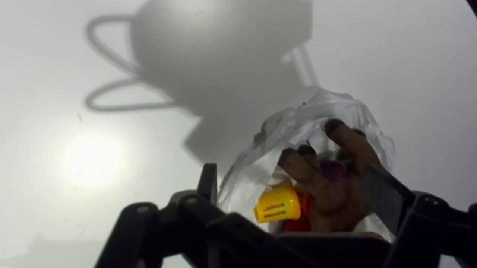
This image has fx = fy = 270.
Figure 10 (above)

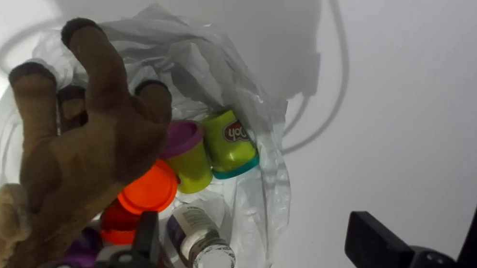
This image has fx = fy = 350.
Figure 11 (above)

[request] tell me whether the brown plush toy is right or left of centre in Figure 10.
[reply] right
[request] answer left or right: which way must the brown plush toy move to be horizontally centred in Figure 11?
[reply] right
